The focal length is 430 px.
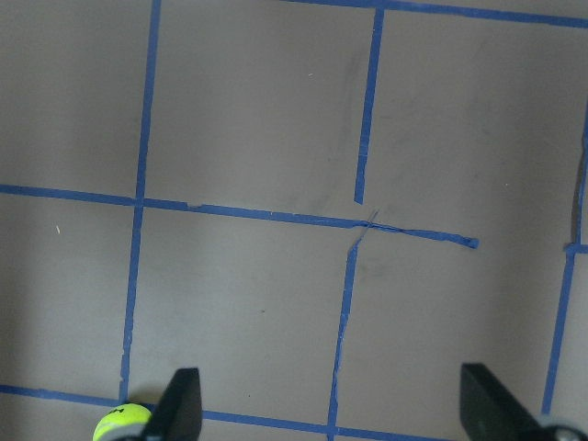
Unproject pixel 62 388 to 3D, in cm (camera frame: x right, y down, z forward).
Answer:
(-27.0, 19.3, 49.3)

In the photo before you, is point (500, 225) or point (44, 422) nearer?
point (500, 225)

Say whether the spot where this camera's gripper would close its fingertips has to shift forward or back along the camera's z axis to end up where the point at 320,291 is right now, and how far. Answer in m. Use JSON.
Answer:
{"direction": "forward", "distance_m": 0.315}

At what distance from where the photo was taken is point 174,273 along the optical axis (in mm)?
481

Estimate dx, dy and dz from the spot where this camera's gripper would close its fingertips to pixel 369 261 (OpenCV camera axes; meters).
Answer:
(0.070, -0.014, 0.312)

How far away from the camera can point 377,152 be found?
0.47 m

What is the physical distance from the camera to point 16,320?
19.30 inches

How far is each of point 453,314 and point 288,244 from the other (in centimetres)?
19.9

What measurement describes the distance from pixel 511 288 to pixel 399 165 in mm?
183

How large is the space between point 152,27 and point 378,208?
31.7 cm

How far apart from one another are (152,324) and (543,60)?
0.52 meters

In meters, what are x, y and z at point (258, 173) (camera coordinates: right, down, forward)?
(-0.040, -0.054, 0.471)

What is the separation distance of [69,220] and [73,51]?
187mm

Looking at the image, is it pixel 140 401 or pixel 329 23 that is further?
pixel 140 401

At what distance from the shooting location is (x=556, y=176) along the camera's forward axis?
1.511 feet

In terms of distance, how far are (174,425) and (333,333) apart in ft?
1.24

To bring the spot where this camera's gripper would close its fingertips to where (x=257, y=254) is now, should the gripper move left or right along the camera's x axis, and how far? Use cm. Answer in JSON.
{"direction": "left", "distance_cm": 5.4}

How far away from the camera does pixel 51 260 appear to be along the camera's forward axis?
1.591ft

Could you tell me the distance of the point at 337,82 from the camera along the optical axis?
1.520 feet

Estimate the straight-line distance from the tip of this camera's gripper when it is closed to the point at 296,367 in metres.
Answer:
0.34

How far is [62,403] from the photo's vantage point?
49.4cm

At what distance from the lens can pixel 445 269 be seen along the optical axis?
470 millimetres

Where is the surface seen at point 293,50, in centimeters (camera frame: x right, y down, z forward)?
(-0.2, -18.6, 46.3)

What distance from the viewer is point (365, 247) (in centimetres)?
47.2
